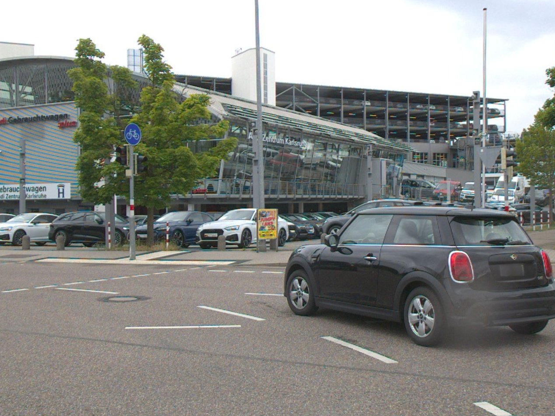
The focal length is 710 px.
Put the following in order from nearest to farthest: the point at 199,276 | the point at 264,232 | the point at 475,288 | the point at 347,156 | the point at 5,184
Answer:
the point at 475,288
the point at 199,276
the point at 264,232
the point at 5,184
the point at 347,156

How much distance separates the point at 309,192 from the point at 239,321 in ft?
141

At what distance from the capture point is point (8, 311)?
9968 millimetres

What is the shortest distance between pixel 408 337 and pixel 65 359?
12.0ft

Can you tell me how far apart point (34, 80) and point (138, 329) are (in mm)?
52100

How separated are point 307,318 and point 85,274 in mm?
8352

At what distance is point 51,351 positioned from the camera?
7.15 metres

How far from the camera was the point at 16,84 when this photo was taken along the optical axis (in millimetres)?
51555

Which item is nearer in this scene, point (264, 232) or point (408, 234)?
point (408, 234)

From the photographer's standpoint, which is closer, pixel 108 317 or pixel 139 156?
pixel 108 317

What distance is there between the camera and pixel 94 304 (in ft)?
35.4

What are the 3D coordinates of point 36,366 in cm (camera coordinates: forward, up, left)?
(659, -141, 225)

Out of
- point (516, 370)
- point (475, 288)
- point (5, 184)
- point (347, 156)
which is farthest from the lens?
point (347, 156)

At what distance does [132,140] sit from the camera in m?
20.0

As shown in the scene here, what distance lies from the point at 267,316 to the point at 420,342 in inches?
102

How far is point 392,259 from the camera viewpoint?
779 centimetres

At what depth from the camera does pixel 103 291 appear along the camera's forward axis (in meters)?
12.4

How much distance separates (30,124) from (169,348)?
47.0 metres

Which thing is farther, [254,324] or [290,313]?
[290,313]

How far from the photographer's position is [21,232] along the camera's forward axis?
29.4m

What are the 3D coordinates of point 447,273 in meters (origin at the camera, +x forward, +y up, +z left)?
(7.07, -0.62, -1.70)

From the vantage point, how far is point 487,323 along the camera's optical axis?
6.75m

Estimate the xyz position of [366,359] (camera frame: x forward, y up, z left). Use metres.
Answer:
(6.65, -1.36, -0.84)
